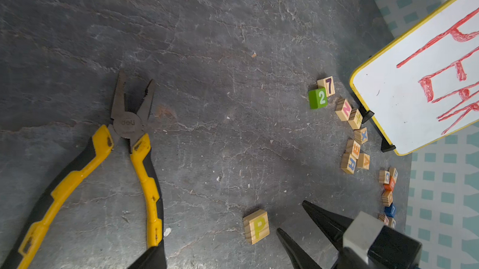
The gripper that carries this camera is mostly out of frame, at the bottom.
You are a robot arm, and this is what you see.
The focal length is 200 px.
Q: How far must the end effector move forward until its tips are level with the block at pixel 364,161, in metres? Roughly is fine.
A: 0.32 m
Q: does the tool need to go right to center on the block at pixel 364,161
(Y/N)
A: Y
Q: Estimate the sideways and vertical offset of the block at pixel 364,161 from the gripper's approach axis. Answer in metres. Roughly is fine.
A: right 0.25 m, down 0.14 m
